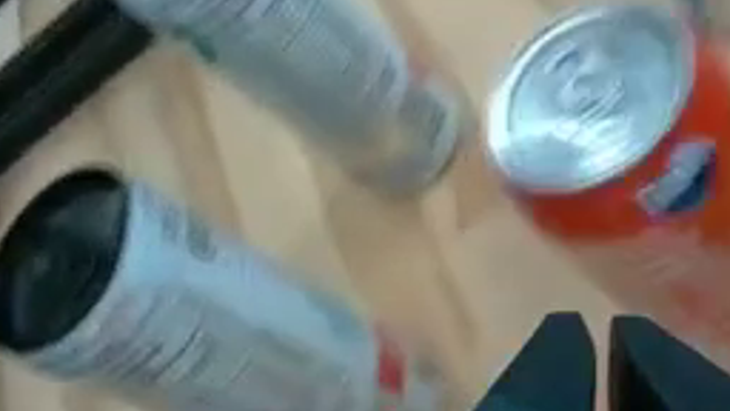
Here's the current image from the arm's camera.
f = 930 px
Prompt: Taking depth into account, what's the distance between point (560, 298) and the red-orange can at (651, 186)?
Response: 0.144 m.

Prompt: Taking depth into account, what's the distance between point (511, 9) and point (554, 406)?
Response: 0.374 m.

Prompt: Taking depth into account, what's the distance between point (278, 346) and point (503, 201)?
Response: 0.134 m.

